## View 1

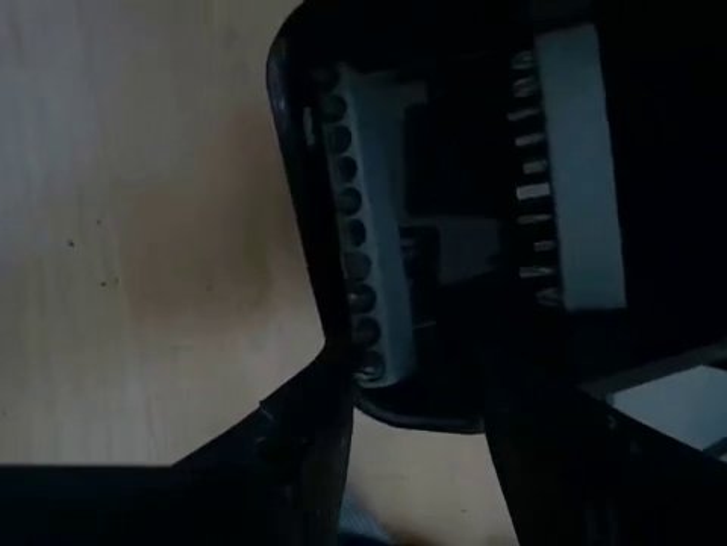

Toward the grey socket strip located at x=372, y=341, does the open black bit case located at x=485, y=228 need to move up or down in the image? down
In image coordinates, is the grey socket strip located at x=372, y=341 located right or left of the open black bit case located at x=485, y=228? left
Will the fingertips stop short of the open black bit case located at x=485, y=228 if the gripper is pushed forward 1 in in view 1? yes
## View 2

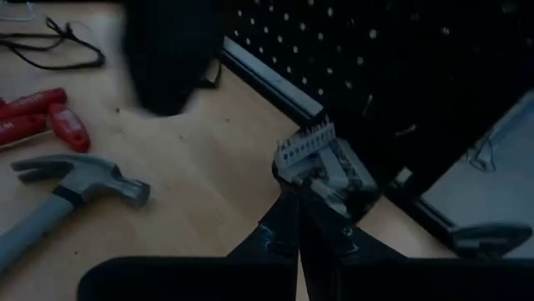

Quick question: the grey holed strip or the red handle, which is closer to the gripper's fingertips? the grey holed strip
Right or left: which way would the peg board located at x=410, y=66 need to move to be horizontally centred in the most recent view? left
